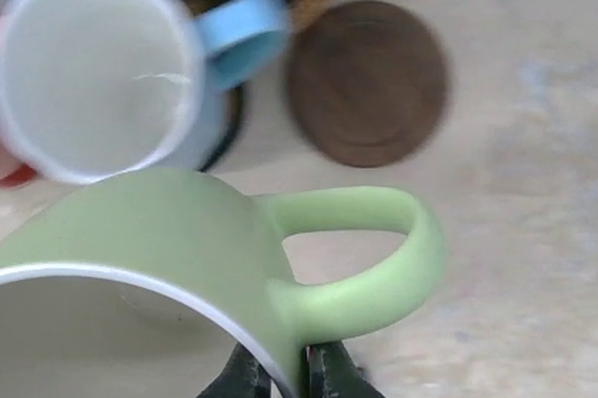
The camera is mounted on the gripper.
If the image were flipped top to bottom before planning, on which side, right or left, would the white mug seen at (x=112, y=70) appear?

left

Using clock directions with 12 straight ahead, is the white mug nearer 3 o'clock or 9 o'clock for someone in front of the camera facing it?

3 o'clock

If the photo is trimmed a little at a time from the top, which of the white mug or the green cup gets cut off first?

the white mug

Would pulling the green cup to the left bring it closer to the centre of the photo?

no

